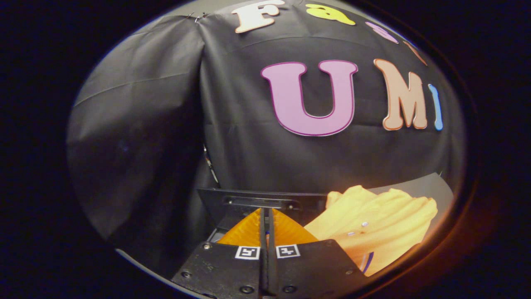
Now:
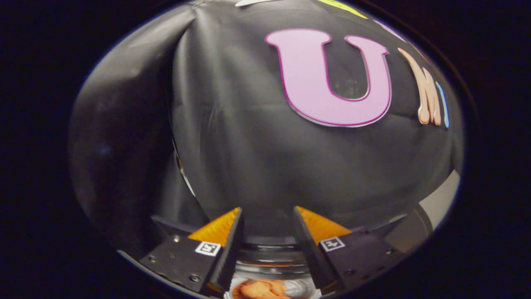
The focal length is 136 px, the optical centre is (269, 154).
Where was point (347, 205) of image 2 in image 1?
hidden
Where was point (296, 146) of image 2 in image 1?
[285, 150]
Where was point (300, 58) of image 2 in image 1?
[285, 89]
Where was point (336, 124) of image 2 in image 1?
[310, 135]
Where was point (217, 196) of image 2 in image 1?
[232, 183]
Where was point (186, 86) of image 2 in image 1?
[212, 110]
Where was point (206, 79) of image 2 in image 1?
[224, 105]
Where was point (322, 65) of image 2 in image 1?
[300, 93]
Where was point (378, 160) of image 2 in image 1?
[349, 160]
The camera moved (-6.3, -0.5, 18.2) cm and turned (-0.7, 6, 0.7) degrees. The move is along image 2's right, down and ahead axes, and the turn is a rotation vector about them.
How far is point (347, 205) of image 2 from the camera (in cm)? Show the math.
Match in image 1: hidden, so can't triangulate
Depth by eye ≈ 36.0 cm
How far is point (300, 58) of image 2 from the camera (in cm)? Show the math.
Match in image 1: (285, 89)
Lens distortion: too large to triangulate
Depth by eye ≈ 23.3 cm
